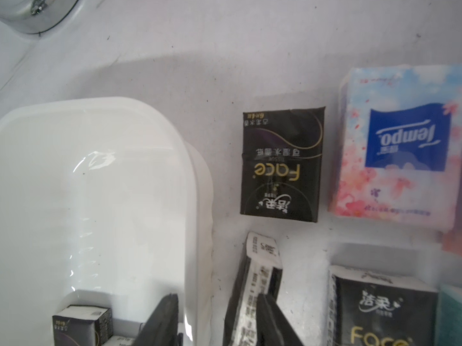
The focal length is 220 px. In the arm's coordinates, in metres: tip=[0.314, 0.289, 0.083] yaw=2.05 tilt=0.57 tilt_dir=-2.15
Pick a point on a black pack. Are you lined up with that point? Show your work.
Black pack: at (253, 284)
Where the gripper would land: (234, 280)
Gap right in the image ~ 0.012 m
Gap up in the image ~ 0.001 m
Image right, in the arm's axes = (cos(yaw), sin(yaw)) = (cos(2.05), sin(2.05)) = (-0.461, 0.887)
Image up, in the arm's axes = (-sin(yaw), cos(yaw)) = (-0.887, -0.461)
Move = gap right * image right + gap up * image up = 0.012 * (-0.461, 0.887) + 0.001 * (-0.887, -0.461) = (-0.006, 0.010) m
New position = tip + move = (0.314, 0.289) + (-0.006, 0.010) = (0.308, 0.299) m
Length of the move = sqrt((-0.006)**2 + 0.010**2) = 0.012 m
Lined up (within 0.02 m)? 0.012 < 0.02, so yes
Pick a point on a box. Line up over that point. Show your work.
Box: at (66, 190)
Where the gripper would land: (234, 280)
Gap right in the image ~ -0.168 m
Gap up in the image ~ 0.045 m
Image right, in the arm's axes = (cos(yaw), sin(yaw)) = (cos(2.05), sin(2.05)) = (-0.461, 0.887)
Image up, in the arm's axes = (-sin(yaw), cos(yaw)) = (-0.887, -0.461)
Move = gap right * image right + gap up * image up = -0.168 * (-0.461, 0.887) + 0.045 * (-0.887, -0.461) = (0.038, -0.170) m
New position = tip + move = (0.314, 0.289) + (0.038, -0.170) = (0.352, 0.119) m
Length of the move = sqrt(0.038**2 + (-0.170)**2) = 0.174 m
Lined up before the move (within 0.02 m)? 0.174 >= 0.02, so no
